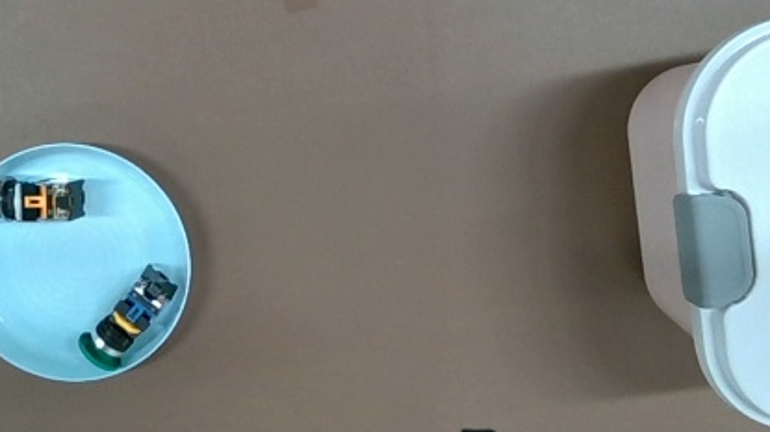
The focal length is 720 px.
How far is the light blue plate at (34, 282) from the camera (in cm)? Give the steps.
Physical size: about 18.4 cm
Edge pixels: (70, 143), (70, 381)
Apparent size = 381 - 143 = 238 px
Depth = focal length * physical size / apparent size = 720 * 18.4 / 238 = 55.7 cm
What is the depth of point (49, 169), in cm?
54.7
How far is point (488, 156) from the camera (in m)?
0.546
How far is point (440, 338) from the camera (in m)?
0.562
